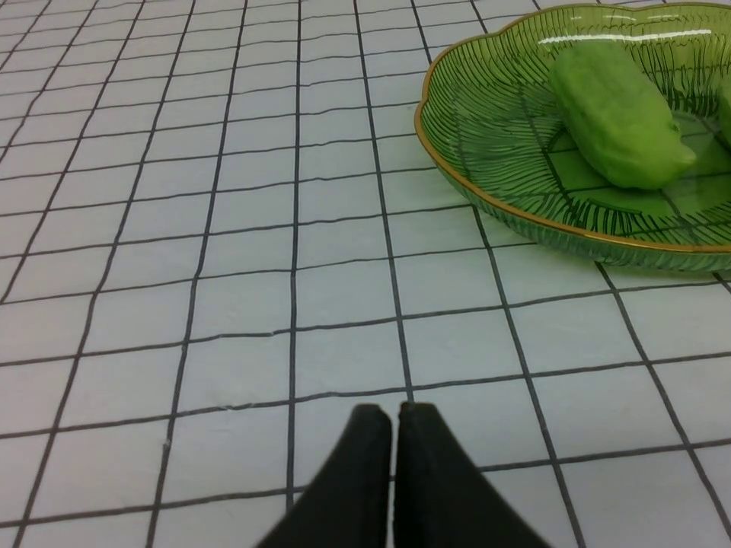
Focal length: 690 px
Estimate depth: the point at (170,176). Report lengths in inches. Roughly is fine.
Approximately 16 in.
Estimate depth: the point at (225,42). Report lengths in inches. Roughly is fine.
Approximately 22 in.
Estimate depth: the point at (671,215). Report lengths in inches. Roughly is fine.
Approximately 13 in.
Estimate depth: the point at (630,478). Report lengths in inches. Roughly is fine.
Approximately 9 in.
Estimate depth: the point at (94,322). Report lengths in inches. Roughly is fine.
Approximately 13 in.
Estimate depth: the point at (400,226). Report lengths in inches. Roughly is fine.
Approximately 14 in.
